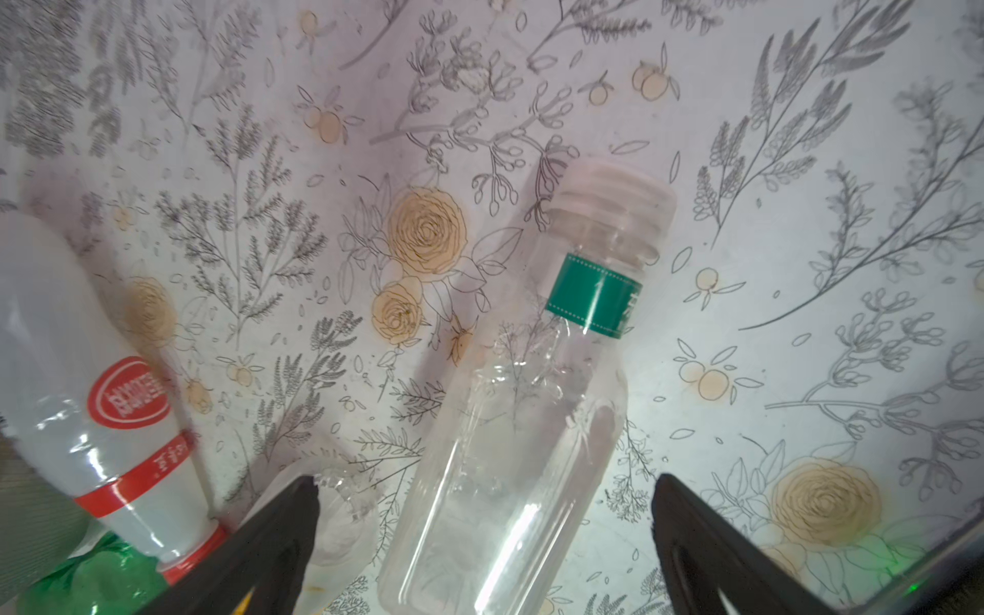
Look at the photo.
Which way could the white-capped bottle @ [531, 419] slide in the image and risk hitting the red-capped white bottle @ [90, 421], right or left?
A: right B: left
B
Tapping the red-capped white bottle @ [90, 421] on its right edge sends it which way, toward the centre or away from the centre of the image?
A: away from the centre B: toward the centre
A
Should the photographer's focus distance for the red-capped white bottle @ [90, 421] be set nearer or farther compared with that for the white-capped bottle @ [531, 419]?
A: nearer B: farther
B
